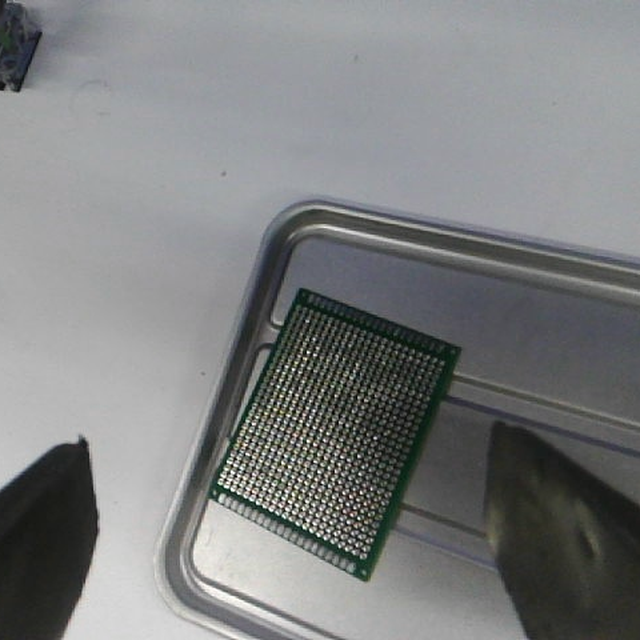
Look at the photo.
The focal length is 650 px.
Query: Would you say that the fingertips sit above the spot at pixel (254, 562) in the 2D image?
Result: Yes.
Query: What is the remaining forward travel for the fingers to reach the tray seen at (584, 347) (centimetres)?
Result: 9.5cm.
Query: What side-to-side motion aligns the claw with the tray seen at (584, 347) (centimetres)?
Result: 9.4cm to the right.
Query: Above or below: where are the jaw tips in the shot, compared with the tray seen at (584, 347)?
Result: Below.
